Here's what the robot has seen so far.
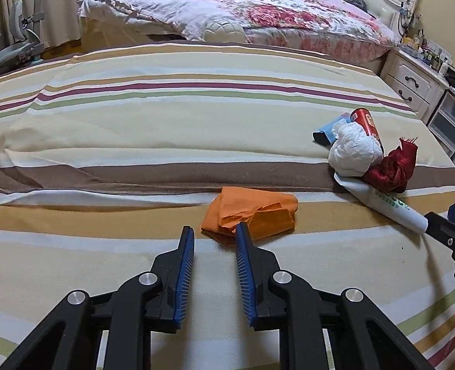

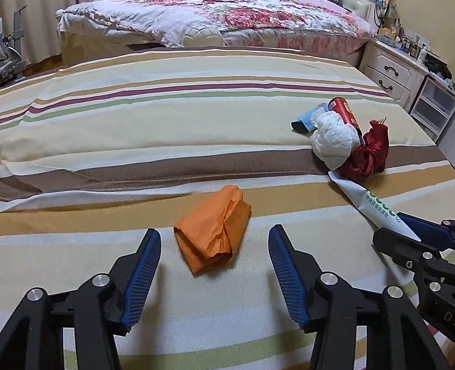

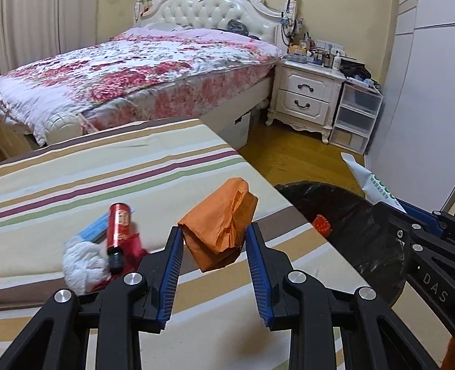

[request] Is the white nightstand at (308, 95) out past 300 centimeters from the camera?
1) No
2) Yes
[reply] 1) No
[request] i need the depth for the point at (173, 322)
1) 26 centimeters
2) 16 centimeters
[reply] 2) 16 centimeters
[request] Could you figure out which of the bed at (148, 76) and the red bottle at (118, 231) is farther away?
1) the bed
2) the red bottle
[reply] 1) the bed
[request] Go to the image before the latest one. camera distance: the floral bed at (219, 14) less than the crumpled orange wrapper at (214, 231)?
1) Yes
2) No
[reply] 2) No
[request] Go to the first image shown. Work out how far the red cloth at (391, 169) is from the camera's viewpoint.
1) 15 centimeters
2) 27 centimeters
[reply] 1) 15 centimeters
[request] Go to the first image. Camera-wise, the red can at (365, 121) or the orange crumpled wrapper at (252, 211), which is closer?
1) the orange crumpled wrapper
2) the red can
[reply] 1) the orange crumpled wrapper
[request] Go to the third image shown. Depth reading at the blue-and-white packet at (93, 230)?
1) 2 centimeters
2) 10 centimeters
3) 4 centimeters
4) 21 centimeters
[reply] 4) 21 centimeters
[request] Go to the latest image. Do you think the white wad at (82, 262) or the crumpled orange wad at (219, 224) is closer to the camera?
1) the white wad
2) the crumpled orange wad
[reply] 2) the crumpled orange wad
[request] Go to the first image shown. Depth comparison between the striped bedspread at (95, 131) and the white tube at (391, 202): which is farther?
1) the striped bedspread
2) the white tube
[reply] 1) the striped bedspread
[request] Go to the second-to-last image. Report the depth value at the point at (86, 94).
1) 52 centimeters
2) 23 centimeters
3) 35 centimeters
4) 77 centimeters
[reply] 2) 23 centimeters
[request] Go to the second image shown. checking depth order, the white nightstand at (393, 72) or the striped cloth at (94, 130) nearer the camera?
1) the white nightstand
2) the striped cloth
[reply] 2) the striped cloth
